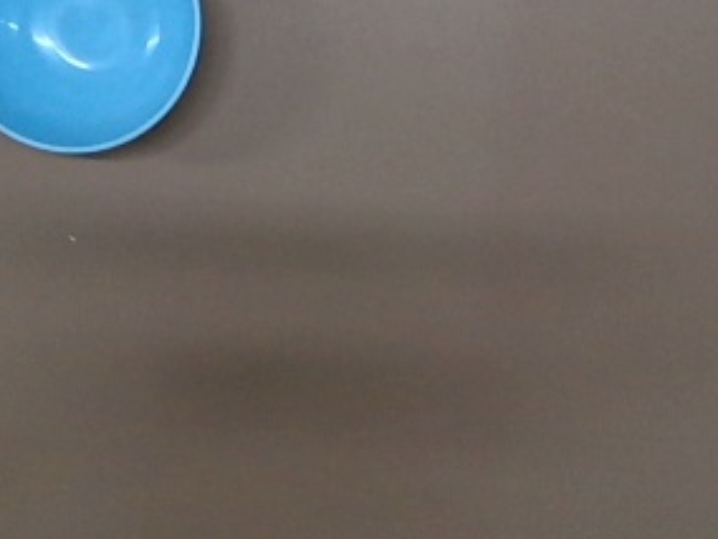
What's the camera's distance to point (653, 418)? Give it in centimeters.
59.3 centimeters or so.
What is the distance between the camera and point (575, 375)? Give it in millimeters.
587 millimeters or so.
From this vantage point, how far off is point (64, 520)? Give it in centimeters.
Approximately 60.4 centimeters.
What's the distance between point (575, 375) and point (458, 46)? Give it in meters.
About 0.205 meters.
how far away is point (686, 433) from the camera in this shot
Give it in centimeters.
It's roughly 59.6 centimeters from the lens.
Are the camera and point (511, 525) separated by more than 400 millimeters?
yes
